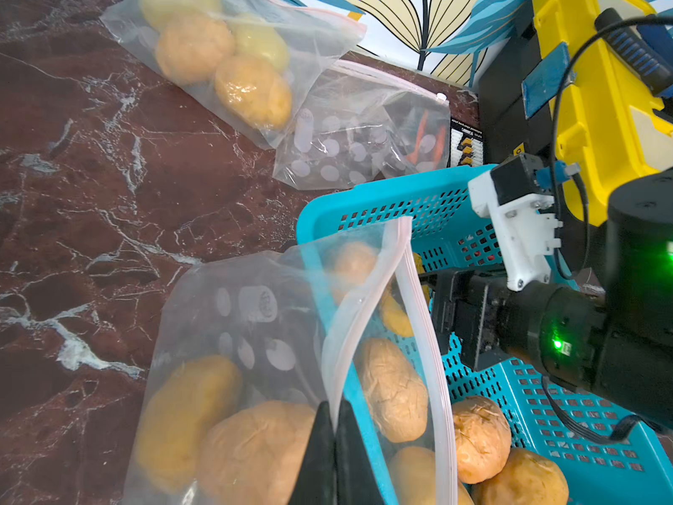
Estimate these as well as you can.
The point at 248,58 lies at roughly 0.33 metres from the camera.
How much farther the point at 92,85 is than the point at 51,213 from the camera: 0.05 metres.
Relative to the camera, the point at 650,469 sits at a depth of 0.25 metres.
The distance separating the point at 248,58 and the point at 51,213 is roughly 0.25 metres.
